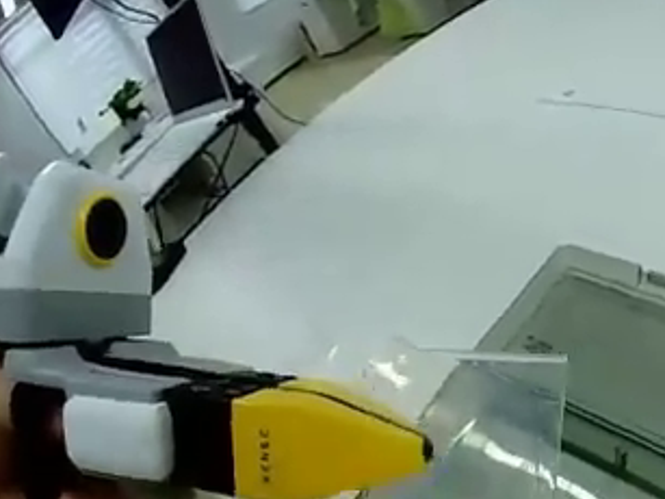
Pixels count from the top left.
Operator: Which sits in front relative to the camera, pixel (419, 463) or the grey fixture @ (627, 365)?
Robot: Pixel (419, 463).
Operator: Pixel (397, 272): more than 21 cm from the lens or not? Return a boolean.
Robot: true
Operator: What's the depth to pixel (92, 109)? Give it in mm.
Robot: Depth: 3463 mm.
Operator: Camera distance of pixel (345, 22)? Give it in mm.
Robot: Somewhere near 4346 mm.
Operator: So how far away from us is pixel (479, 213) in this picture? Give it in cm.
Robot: It's 42.2 cm away.
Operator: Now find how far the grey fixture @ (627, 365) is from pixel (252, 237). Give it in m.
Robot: The distance is about 0.511 m.
